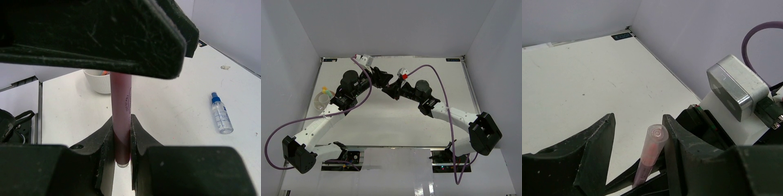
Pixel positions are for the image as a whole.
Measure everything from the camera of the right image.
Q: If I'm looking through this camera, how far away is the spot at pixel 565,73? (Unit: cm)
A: About 56 centimeters
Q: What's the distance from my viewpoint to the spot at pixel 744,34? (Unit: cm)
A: About 63 centimeters
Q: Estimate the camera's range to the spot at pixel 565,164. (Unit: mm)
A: About 60 millimeters
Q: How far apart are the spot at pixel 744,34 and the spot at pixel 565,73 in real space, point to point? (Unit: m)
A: About 0.60 meters
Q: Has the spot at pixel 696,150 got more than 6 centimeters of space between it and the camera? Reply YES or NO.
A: YES
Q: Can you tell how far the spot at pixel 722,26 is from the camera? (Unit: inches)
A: About 26 inches
